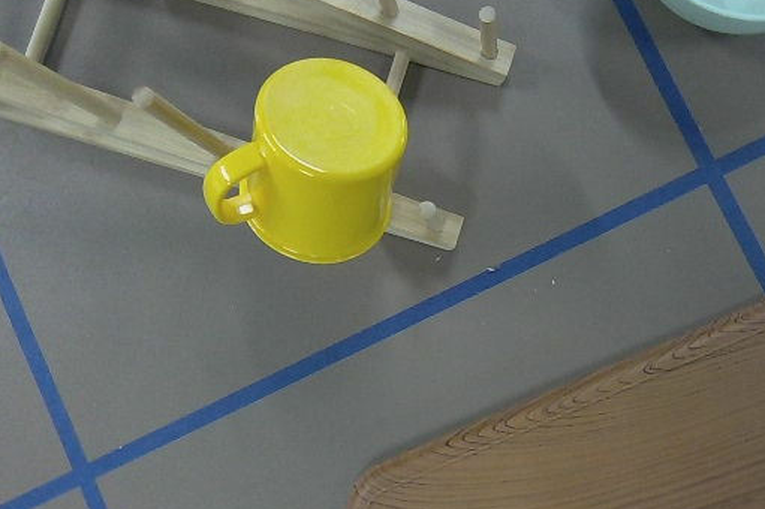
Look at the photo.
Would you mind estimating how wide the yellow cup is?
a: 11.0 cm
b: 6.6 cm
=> b
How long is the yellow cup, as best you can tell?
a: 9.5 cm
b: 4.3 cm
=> a
